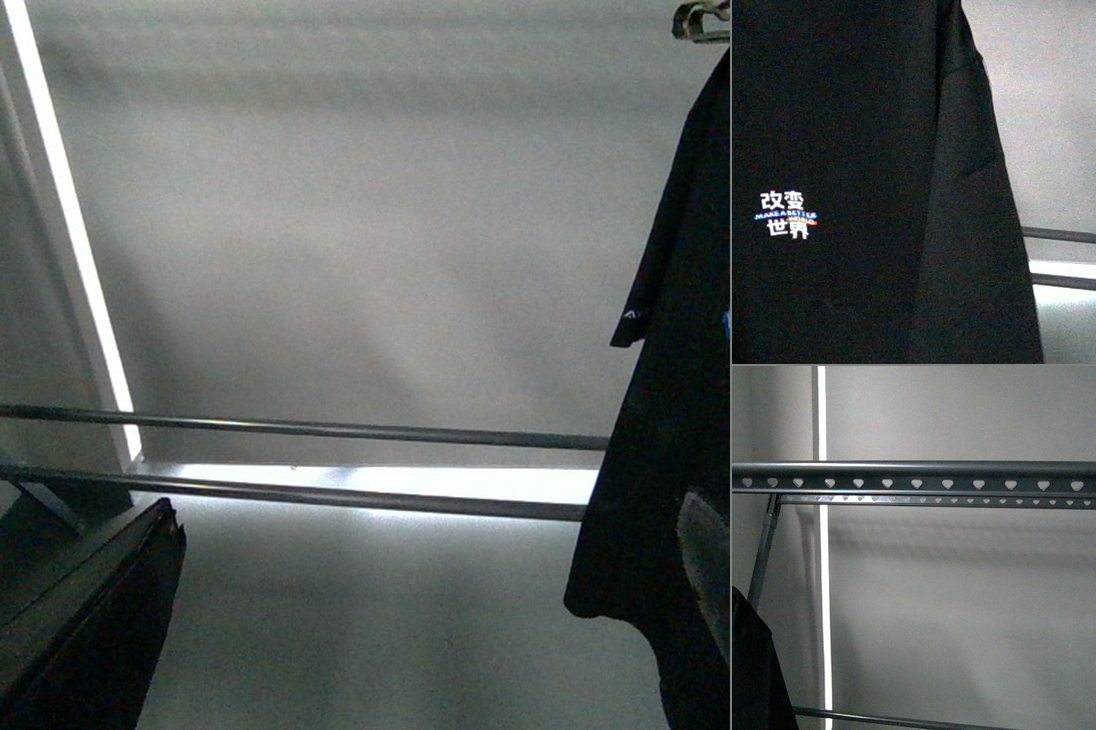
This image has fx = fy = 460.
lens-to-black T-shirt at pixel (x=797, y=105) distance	11.0 inches.
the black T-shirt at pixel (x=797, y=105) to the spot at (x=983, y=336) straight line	7.1 inches.
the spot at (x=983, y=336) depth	10.5 inches.
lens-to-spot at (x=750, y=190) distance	11.6 inches.
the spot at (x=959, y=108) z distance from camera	10.8 inches.
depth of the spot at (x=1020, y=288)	10.7 inches.
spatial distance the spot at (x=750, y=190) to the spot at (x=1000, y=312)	6.9 inches.
